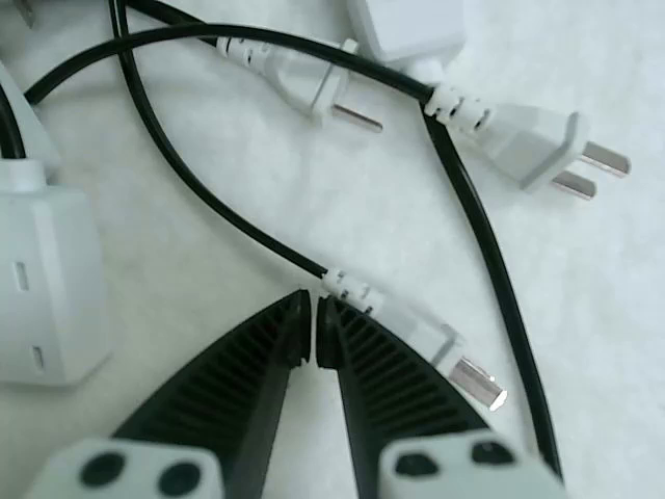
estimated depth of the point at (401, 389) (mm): 97
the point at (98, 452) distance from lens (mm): 74
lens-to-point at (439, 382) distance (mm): 99
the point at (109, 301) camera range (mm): 143
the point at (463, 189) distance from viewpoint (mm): 141
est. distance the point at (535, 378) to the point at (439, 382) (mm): 57
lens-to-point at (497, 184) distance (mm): 145
